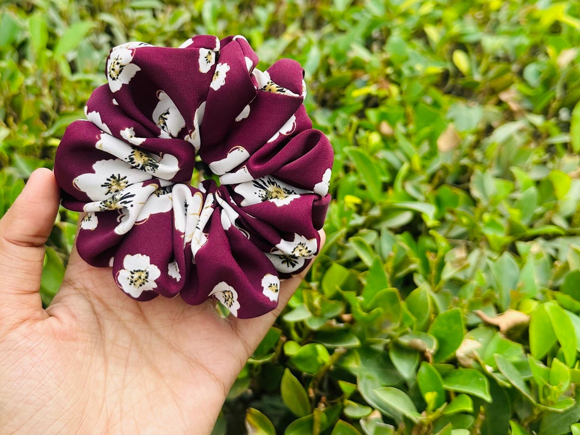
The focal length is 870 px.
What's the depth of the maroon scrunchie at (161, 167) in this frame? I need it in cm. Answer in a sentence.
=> Measured from the camera, the maroon scrunchie at (161, 167) is 30.4 cm away.
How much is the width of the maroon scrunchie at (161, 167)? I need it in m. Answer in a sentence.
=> The width across the maroon scrunchie at (161, 167) works out to 0.105 m.
